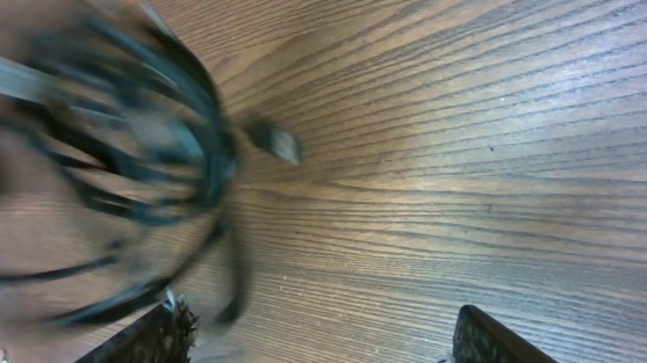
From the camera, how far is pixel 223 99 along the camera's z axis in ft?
1.175

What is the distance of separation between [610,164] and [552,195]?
0.033m

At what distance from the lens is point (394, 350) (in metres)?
0.281

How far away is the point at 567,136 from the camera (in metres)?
0.213

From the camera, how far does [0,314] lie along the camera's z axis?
0.729m

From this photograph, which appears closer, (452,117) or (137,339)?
(137,339)

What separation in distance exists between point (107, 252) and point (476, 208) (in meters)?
0.464

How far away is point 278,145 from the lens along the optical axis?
0.327m

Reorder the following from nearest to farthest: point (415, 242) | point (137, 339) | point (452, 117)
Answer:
1. point (137, 339)
2. point (452, 117)
3. point (415, 242)

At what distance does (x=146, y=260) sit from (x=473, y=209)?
0.375 meters

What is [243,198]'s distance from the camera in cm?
35.4

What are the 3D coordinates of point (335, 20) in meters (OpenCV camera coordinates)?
(0.009, -0.123, 0.288)

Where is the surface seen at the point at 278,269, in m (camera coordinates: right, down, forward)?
(-0.040, 0.079, 0.337)

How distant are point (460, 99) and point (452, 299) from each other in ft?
0.443

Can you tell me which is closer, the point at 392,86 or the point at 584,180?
the point at 584,180

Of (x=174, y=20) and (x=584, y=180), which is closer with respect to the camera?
(x=584, y=180)

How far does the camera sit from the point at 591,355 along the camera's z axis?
21.4cm

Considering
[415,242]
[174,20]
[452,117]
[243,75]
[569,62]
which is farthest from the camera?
[174,20]

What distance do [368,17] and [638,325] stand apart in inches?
9.92

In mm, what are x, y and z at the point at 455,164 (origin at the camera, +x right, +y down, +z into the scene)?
(87, -11, 247)

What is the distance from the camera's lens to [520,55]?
0.730 ft

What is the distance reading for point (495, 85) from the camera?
0.759 feet

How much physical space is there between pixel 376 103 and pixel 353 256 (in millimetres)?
118
